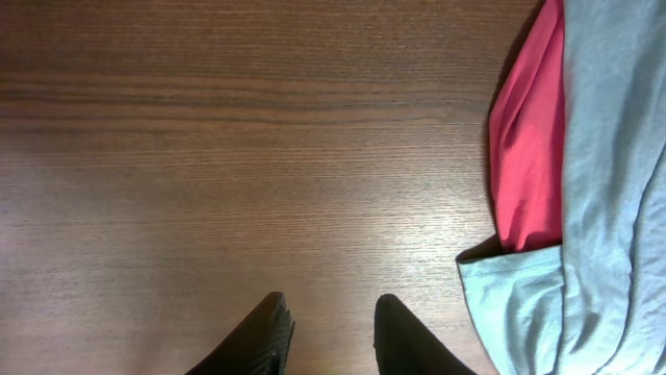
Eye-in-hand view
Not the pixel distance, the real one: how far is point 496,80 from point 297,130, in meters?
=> ~0.142 meters
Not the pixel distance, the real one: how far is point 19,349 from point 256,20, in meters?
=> ~0.338 meters
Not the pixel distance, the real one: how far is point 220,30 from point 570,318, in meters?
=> ~0.351 meters
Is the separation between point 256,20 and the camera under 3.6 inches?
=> no
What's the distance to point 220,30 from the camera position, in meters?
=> ~0.206 meters
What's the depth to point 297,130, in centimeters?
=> ~23.3 centimeters
